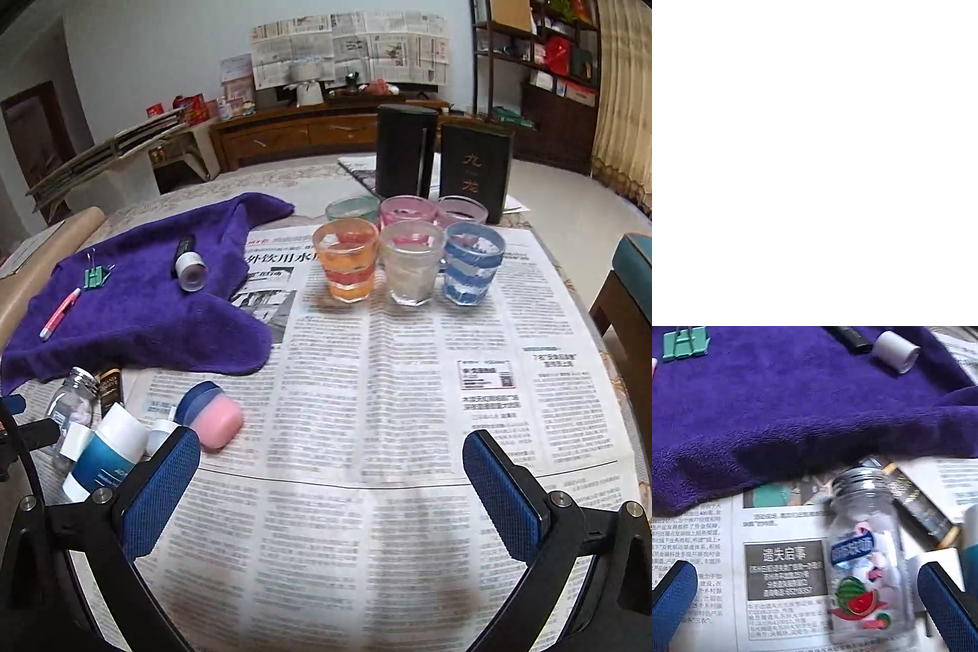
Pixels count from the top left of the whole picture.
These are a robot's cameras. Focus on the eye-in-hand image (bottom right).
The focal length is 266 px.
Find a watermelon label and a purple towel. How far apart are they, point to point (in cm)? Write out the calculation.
Watermelon label: at (868, 555), depth ≈ 10.5 cm
Purple towel: at (769, 396), depth ≈ 18.1 cm
Offset in the image plane ≈ 10.8 cm
Depth offset = 18.1 − 10.5 = 7.6 cm
Straight-line distance = √(offset in the image plane² + depth offset²) = √(10.8² + 7.6²) = 13.2 cm
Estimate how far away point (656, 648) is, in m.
0.068
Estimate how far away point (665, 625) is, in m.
0.078
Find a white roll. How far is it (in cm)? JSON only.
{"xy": [896, 352], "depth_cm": 19.4}
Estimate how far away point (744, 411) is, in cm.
17.2
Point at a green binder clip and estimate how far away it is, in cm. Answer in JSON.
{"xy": [685, 342], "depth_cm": 19.2}
